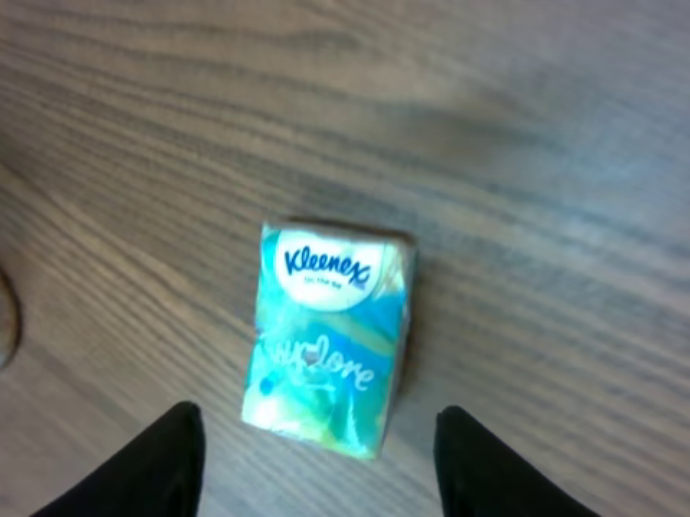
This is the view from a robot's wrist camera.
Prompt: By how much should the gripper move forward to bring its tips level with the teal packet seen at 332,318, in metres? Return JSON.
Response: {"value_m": 0.05}

